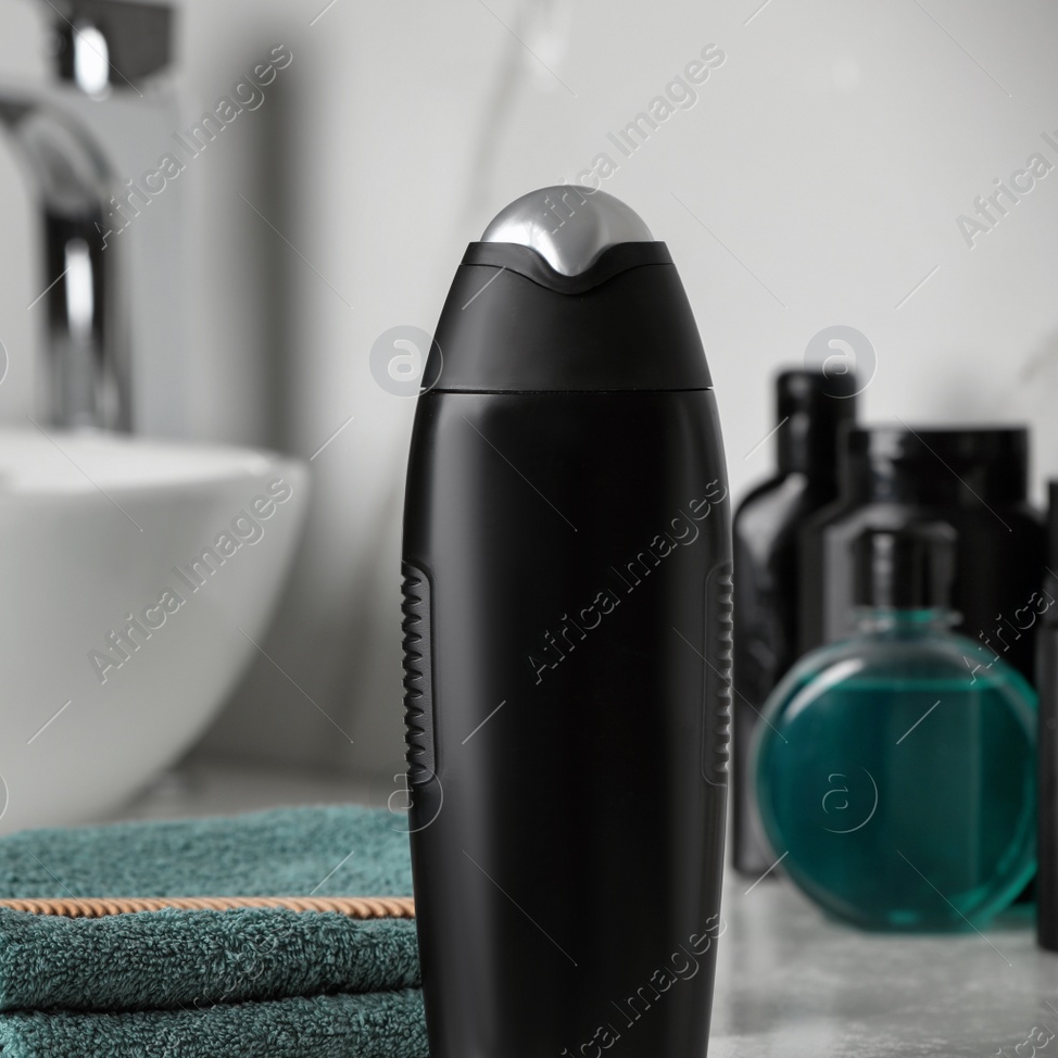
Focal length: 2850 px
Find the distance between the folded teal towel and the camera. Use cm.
Looking through the camera, the folded teal towel is about 60.9 cm away.
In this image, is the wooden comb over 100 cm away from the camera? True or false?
False.
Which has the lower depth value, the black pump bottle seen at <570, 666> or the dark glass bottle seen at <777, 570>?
Checking the black pump bottle seen at <570, 666> against the dark glass bottle seen at <777, 570>, the one with less depth is the black pump bottle.
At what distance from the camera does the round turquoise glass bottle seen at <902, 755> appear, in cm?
Measured from the camera, the round turquoise glass bottle seen at <902, 755> is 80.9 cm away.
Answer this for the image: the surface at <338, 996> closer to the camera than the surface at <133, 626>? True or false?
True.
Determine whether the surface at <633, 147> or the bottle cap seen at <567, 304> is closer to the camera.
Of the surface at <633, 147> and the bottle cap seen at <567, 304>, the one in front from the camera's view is the bottle cap seen at <567, 304>.
